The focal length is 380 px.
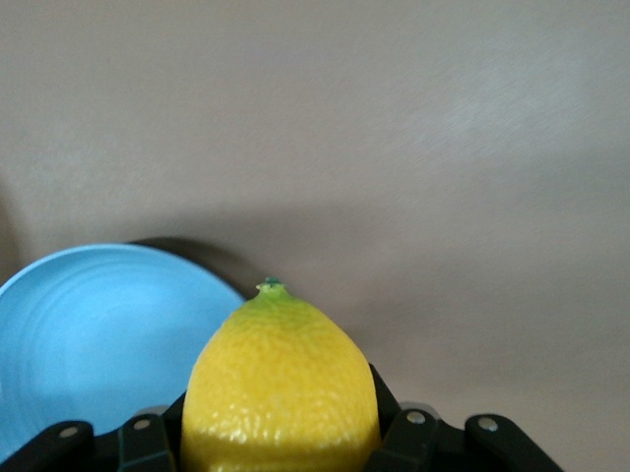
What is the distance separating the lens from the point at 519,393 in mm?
230

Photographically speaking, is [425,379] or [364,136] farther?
[425,379]

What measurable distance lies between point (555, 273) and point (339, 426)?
180 millimetres

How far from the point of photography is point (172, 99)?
0.218m

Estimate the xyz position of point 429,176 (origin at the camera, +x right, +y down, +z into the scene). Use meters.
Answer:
(0.063, -0.034, 0.213)

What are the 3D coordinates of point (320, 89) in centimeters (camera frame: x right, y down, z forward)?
(0.2, -8.2, 21.0)

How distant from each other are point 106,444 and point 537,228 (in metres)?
0.222

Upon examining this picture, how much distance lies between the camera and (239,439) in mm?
93

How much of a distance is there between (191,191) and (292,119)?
0.073 metres

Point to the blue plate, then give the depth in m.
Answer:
(90, 335), 0.243 m

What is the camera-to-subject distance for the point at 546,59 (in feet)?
0.651

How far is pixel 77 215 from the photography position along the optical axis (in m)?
0.235

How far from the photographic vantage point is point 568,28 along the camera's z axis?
0.195 metres

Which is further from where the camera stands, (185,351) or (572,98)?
(185,351)

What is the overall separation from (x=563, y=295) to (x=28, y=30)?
13.57 inches

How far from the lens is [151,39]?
8.40 inches

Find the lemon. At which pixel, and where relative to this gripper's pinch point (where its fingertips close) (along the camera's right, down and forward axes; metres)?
[281, 378], offset (0.001, -0.023, -0.065)

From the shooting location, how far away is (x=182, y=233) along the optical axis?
0.757ft
